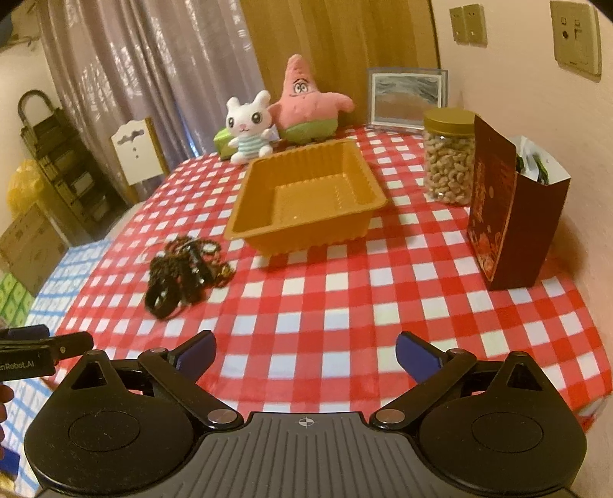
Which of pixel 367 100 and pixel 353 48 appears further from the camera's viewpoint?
pixel 367 100

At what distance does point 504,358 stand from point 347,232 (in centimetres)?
24.5

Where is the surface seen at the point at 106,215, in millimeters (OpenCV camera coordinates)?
(-1655, -406, 1924)

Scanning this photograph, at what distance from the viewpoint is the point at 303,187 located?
0.524m

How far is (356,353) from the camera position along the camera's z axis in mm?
262

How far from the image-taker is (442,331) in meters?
0.254

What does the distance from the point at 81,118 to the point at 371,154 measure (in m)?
2.267

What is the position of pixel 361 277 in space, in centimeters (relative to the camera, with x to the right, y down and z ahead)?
(6.5, 1.5, 33.3)

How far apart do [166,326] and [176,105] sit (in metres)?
1.650

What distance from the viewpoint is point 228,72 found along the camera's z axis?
4.315 ft

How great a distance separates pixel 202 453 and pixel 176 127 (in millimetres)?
1902

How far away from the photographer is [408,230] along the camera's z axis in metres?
0.374

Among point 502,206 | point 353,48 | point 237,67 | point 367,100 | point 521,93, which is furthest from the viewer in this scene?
point 237,67

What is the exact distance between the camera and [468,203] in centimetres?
38.2

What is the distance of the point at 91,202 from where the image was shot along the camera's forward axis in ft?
5.850

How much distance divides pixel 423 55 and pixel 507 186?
0.628 metres

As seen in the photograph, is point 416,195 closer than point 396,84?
Yes

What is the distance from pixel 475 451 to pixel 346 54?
0.811 metres

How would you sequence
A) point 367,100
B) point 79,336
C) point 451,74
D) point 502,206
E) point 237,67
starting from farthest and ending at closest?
point 237,67, point 367,100, point 451,74, point 502,206, point 79,336

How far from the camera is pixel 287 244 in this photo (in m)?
0.381

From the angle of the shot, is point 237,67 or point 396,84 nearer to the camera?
point 396,84

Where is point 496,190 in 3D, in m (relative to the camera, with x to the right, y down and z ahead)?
(0.178, -0.070, 0.219)

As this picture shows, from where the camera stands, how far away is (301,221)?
34.7 centimetres
